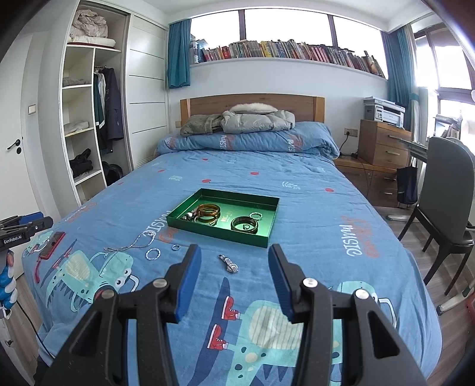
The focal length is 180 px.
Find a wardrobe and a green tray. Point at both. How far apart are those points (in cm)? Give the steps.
Wardrobe: at (149, 55), depth ≈ 134.0 cm
Green tray: at (234, 204), depth ≈ 63.4 cm
Difference across the image ≈ 182.7 cm
Depth difference = 134.0 - 63.4 = 70.6 cm
Straight-line distance = sqrt(difference across the image^2 + depth difference^2) = sqrt(182.7^2 + 70.6^2) = 195.9 cm
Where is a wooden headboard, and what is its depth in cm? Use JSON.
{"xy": [305, 107], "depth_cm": 157.6}
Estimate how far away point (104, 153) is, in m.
1.292
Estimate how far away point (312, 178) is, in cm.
87.8
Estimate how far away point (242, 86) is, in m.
1.661
